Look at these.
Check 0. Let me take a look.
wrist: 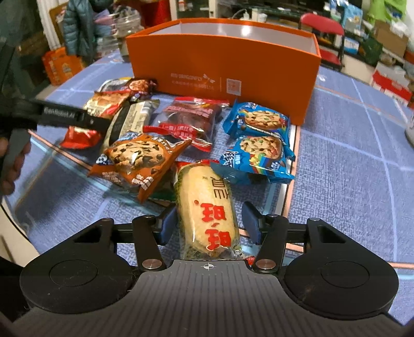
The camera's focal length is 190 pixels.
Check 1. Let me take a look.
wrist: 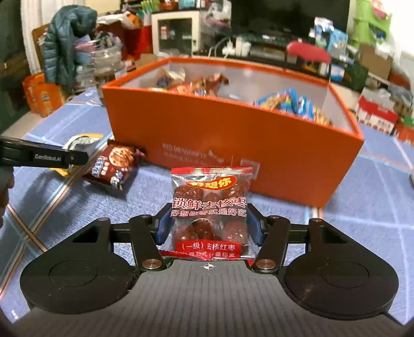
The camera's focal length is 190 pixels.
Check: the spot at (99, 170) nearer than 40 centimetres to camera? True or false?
true
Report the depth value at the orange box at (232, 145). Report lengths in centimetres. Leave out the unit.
18.2
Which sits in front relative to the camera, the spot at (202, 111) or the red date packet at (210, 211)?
red date packet at (210, 211)
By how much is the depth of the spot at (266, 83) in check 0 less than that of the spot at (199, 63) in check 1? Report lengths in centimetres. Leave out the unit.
8.8
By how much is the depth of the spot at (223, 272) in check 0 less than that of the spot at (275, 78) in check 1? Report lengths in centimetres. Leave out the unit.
22.2
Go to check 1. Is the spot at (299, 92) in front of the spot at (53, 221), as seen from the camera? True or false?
false
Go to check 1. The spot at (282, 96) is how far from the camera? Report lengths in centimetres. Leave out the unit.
20.2
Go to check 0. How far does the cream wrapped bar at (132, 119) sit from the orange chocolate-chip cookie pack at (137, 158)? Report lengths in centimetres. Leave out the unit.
10.4
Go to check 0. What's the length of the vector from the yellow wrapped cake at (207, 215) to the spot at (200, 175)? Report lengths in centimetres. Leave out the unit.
3.7
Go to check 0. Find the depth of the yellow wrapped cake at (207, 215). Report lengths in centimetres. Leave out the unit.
13.5
